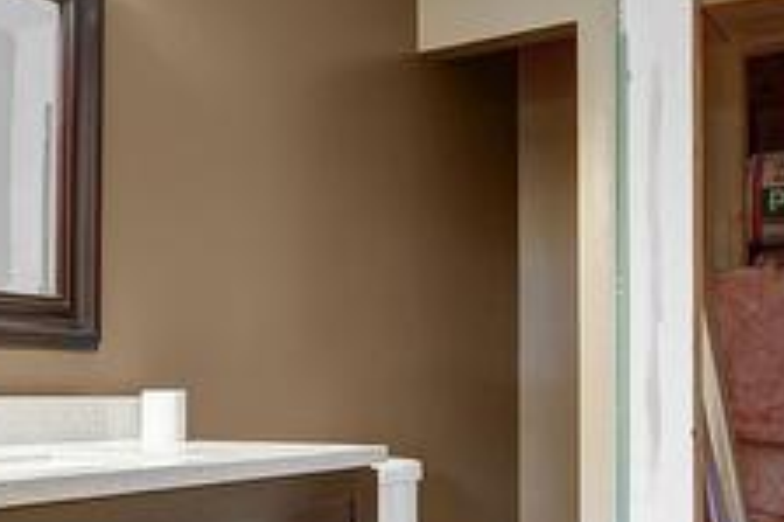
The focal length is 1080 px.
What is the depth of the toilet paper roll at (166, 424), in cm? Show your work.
Edges: (163, 388), (163, 452)
Actual size ≈ 12.3 cm
Size in pixels = 452 - 388 = 64 px
Depth = focal length · actual size / size in pixels = 1080 · 12.3 / 64 = 207.6 cm
